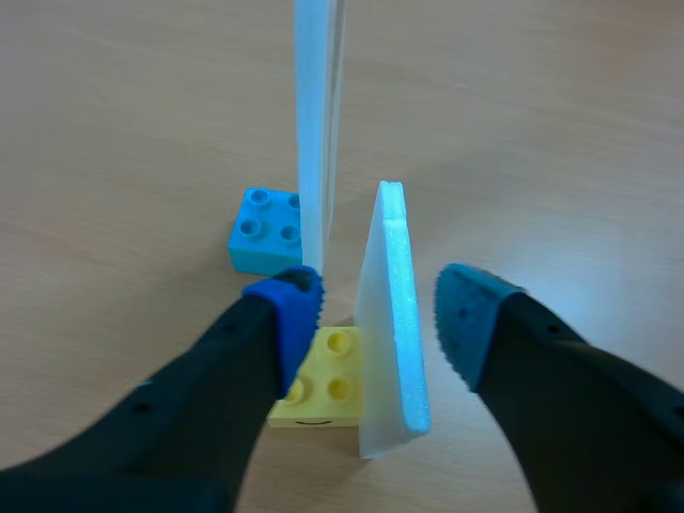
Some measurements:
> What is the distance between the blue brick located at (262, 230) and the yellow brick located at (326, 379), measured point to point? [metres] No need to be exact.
About 0.06 m apart.
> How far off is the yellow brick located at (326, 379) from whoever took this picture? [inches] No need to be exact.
5 in or so.
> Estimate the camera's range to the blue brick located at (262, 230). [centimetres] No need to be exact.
The camera is 17 cm from the blue brick located at (262, 230).
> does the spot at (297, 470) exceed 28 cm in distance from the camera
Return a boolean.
false
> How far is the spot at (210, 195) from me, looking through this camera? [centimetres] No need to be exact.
Its depth is about 20 cm.
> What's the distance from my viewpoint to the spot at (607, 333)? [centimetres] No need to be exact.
It's about 18 cm away.
